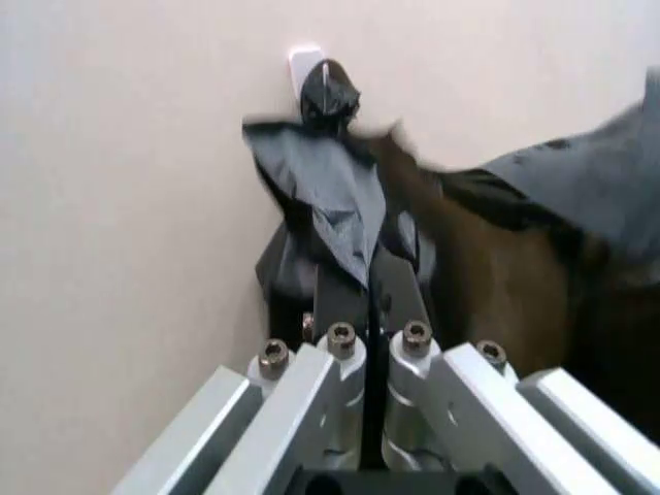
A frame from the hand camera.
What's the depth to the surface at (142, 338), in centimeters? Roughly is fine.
33 cm
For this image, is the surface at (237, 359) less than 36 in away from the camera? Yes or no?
yes
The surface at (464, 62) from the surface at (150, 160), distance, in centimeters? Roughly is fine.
50 cm
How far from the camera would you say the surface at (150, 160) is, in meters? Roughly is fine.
0.33 m
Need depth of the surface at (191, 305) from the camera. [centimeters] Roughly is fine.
35 cm
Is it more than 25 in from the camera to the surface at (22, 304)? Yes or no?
no
